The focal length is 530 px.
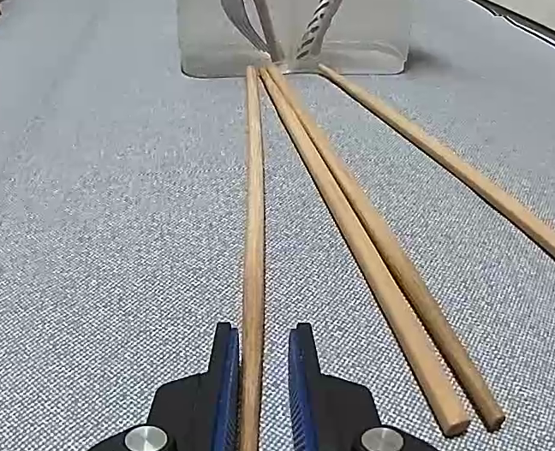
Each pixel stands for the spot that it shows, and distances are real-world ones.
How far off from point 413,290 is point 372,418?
6.5 cm

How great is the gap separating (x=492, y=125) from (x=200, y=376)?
0.214 m

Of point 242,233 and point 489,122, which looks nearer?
point 242,233

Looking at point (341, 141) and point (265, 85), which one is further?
point (265, 85)

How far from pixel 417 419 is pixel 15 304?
11.5 centimetres

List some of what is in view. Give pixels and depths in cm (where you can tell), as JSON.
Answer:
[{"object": "clear plastic tub", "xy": [384, 27]}, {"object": "grey woven cloth", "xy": [7, 250], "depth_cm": 16.0}]

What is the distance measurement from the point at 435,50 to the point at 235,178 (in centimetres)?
22.6

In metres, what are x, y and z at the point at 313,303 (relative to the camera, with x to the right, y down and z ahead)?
(0.010, 0.022, 0.149)

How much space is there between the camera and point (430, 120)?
0.254 m

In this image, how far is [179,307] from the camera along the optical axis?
0.476 ft

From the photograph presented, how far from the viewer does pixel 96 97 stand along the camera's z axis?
26.7cm

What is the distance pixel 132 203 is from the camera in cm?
18.6

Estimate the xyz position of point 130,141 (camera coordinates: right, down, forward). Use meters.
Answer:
(-0.065, -0.037, 0.226)

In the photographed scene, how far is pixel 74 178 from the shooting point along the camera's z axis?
0.198 m

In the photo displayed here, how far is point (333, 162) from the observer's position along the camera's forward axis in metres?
0.213

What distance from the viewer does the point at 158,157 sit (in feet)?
0.703

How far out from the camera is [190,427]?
0.085 m

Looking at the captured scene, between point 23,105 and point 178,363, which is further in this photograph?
point 23,105
